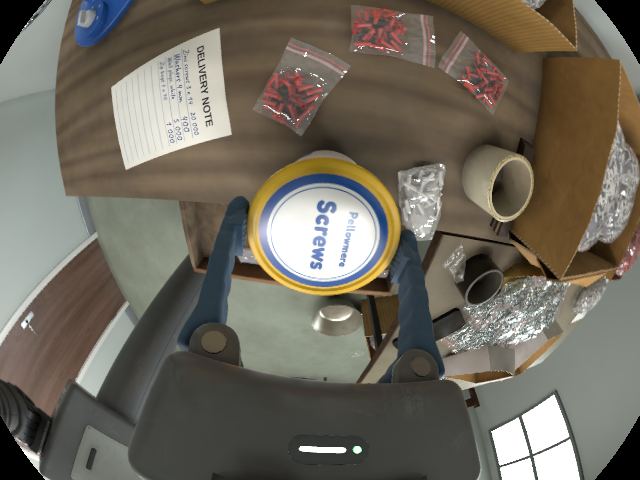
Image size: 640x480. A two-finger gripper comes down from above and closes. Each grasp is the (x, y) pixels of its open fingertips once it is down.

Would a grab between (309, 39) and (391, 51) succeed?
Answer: No

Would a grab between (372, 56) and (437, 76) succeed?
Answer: No

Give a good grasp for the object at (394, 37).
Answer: [[343, 24], [412, 39]]

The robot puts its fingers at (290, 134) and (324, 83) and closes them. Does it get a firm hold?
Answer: Yes

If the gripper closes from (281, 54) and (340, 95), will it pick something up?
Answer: No

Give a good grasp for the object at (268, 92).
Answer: [[261, 79], [320, 119]]

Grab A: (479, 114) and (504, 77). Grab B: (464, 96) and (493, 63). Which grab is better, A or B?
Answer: B

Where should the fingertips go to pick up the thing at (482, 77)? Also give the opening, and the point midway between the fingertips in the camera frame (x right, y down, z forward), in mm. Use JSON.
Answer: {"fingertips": [[461, 57], [500, 104]], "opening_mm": 83, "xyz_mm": [205, -200, 170]}

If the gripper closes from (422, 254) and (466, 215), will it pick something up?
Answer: No

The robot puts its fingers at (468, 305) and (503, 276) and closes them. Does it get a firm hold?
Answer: No

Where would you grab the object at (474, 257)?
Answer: [[453, 288], [493, 256]]

